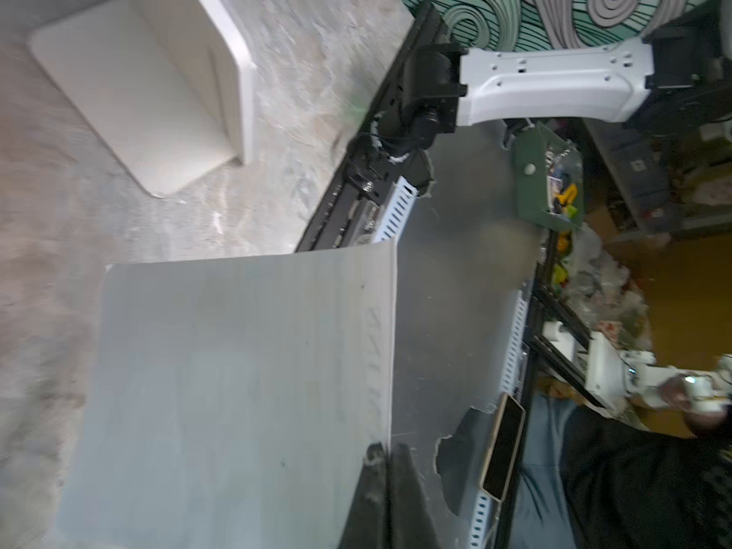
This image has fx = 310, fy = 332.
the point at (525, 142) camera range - 0.672 m
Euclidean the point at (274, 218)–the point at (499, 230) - 0.462 m
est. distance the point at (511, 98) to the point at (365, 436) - 0.374 m
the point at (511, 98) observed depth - 0.342 m
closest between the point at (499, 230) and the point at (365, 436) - The point at (365, 436)
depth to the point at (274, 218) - 0.378 m
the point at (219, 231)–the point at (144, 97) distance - 0.137 m
